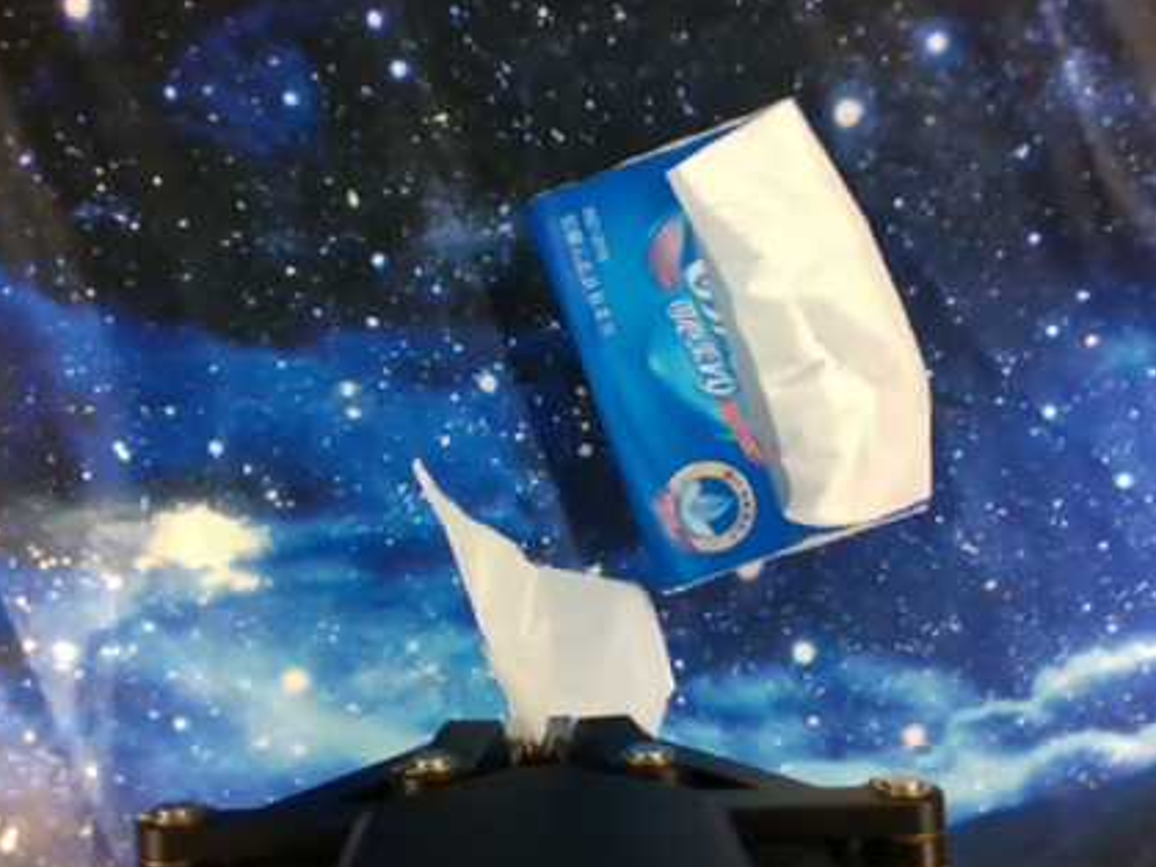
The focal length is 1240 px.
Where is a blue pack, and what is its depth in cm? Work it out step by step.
Location: (608, 225)
Edge pixels: (629, 164), (753, 562)
Apparent size = √((753 − 629)² + (562 − 164)²) = 417 px
Physical size ≈ 13.5 cm
Depth = focal length × physical size / apparent size = 1240 × 13.5 / 417 = 40.1 cm
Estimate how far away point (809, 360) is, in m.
0.388
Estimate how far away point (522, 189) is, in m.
0.438
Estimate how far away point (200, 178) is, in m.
0.437
